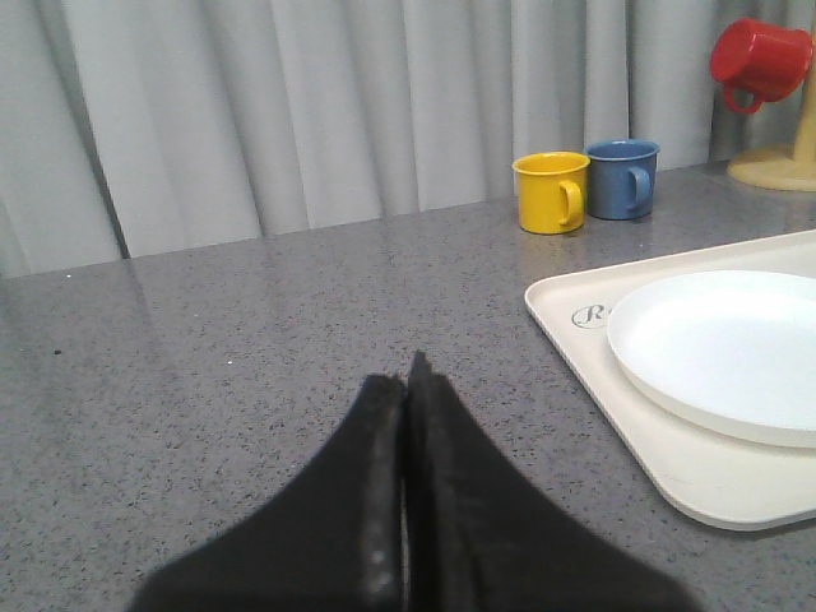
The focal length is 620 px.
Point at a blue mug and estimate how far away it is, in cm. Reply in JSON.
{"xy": [625, 165], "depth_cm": 62.6}
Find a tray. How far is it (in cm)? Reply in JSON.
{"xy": [732, 483], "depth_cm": 31.6}
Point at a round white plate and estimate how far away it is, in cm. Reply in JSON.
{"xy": [715, 344], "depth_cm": 42.1}
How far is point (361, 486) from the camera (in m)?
0.08
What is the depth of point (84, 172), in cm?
69.3
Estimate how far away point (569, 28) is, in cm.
71.6
